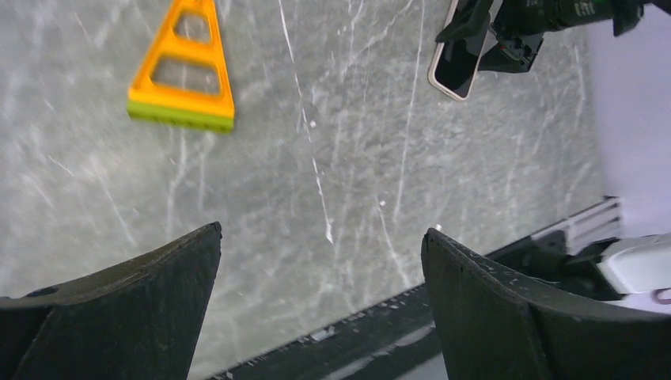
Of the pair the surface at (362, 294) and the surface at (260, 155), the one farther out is the surface at (362, 294).
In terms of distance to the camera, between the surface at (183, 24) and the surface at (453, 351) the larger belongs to the surface at (183, 24).
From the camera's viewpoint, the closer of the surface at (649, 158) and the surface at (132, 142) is the surface at (132, 142).
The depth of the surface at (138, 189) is 34 cm.
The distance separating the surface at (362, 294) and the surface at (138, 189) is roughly 30 cm.
